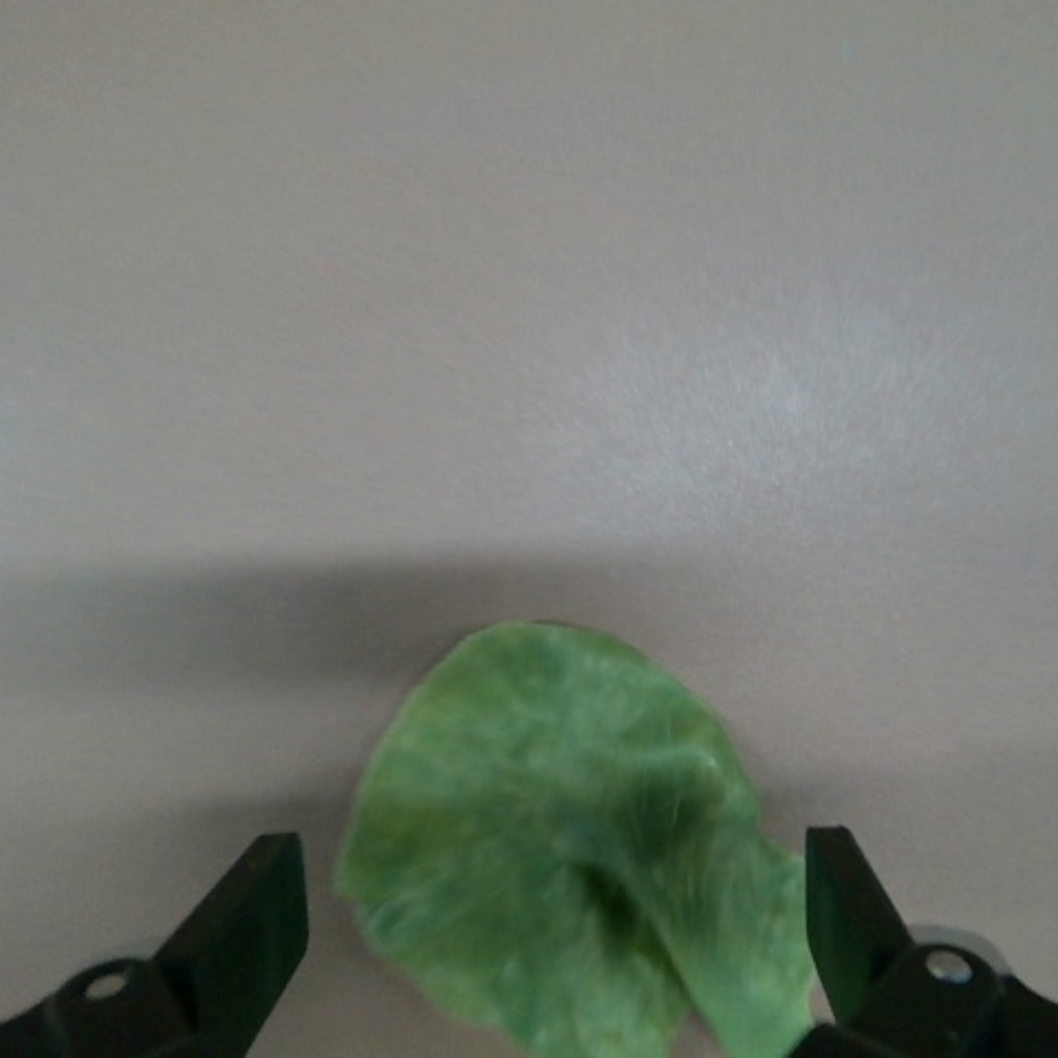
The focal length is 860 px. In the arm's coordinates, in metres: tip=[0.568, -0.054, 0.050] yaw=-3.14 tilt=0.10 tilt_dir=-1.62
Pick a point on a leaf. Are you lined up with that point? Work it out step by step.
Leaf: at (576, 880)
Going straight down, the gripper lands at: (567, 771)
Gap right in the image ≈ 0.002 m
Gap up in the image ≈ -0.029 m
Image right, in the arm's axes = (cos(yaw), sin(yaw)) = (cos(-3.14), sin(-3.14)) = (-1.000, -0.002)
Image up, in the arm's axes = (-sin(yaw), cos(yaw)) = (0.002, -1.000)
Move = gap right · image right + gap up · image up = 0.002 · (-1.000, -0.002) + (-0.029) · (0.002, -1.000) = (-0.002, 0.029) m
Target = tip + move = (0.568, -0.054) + (-0.002, 0.029) = (0.566, -0.025) m
Length of the move = √((-0.002)² + 0.029²) = 0.029 m
Lined up (within 0.02 m)? 0.029 ≥ 0.02, so no
